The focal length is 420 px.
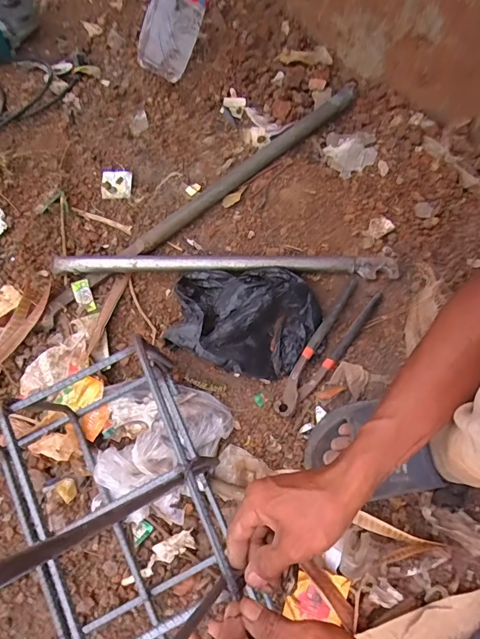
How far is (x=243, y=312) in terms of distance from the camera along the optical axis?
56.0 cm

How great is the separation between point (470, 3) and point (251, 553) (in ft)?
2.300

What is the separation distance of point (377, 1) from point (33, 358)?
74.9 cm

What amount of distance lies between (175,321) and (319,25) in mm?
585

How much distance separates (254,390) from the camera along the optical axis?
0.580 m

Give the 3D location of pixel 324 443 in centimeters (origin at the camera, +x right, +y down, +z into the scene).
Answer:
(10.8, 15.9, 53.2)

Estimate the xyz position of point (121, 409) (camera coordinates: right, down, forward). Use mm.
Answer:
(-160, 121, 563)

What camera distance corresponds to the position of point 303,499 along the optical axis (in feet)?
1.085

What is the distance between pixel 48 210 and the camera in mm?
666

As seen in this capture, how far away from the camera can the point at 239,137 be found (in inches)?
28.06

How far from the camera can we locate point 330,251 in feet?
2.088

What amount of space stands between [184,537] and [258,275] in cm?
35.1

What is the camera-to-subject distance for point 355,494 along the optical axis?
327 millimetres

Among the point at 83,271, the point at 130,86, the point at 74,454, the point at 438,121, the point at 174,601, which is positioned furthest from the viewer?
the point at 130,86

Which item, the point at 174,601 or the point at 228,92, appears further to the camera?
the point at 228,92

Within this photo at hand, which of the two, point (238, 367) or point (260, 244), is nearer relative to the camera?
point (238, 367)

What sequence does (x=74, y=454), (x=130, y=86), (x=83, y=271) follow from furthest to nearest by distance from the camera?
(x=130, y=86) > (x=83, y=271) > (x=74, y=454)

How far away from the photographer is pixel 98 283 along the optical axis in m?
0.632

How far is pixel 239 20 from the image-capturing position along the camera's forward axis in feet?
2.554

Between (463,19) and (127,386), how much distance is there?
668 millimetres

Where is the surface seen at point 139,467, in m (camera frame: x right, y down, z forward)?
(-0.126, 0.185, 0.522)

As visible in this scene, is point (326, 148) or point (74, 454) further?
point (326, 148)

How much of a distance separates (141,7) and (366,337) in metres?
0.762
